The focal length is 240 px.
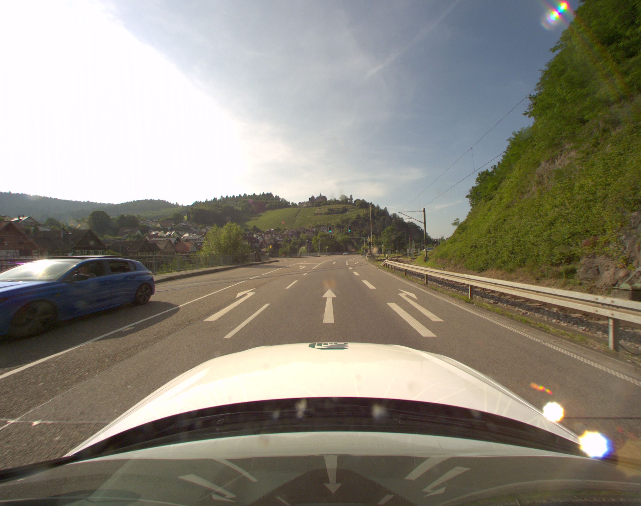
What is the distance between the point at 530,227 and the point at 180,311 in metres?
18.7

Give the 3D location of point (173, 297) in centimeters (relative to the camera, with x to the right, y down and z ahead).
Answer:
(-549, 162, 867)

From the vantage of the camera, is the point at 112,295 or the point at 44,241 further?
the point at 44,241

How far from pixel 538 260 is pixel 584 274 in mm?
2688

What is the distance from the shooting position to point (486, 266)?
669 inches

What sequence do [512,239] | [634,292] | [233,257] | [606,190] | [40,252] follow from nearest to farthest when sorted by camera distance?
1. [634,292]
2. [606,190]
3. [512,239]
4. [233,257]
5. [40,252]

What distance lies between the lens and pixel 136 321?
550 cm

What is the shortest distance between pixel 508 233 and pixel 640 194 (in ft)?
25.4

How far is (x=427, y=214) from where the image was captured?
32464 millimetres

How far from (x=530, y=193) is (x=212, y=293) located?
24.3 meters

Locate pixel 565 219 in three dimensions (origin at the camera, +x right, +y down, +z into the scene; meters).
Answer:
(12.41, -1.65, 12.39)

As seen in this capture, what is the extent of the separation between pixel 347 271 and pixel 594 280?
44.6 ft

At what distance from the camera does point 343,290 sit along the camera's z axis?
32.0ft

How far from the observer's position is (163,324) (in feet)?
17.1

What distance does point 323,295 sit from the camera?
8640 millimetres

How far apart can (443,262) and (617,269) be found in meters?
17.2

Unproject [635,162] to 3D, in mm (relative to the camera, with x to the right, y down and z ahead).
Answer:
(13658, -3857, 10539)

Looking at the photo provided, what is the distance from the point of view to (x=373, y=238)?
48.4m

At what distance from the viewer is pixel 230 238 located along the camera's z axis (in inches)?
1126

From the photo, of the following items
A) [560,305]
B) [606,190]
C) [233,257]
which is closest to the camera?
[560,305]

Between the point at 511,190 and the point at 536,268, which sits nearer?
the point at 536,268

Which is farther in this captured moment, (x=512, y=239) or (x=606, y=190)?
(x=512, y=239)

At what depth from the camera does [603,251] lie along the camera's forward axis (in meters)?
9.78
